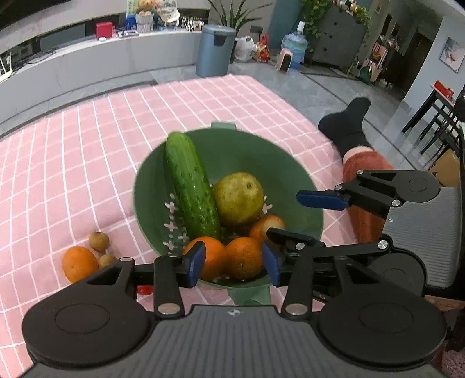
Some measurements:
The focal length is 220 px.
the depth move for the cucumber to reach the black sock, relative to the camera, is farther
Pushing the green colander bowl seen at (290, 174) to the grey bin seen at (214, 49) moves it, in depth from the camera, farther
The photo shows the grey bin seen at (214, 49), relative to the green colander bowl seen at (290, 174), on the left.
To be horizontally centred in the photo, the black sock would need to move left.
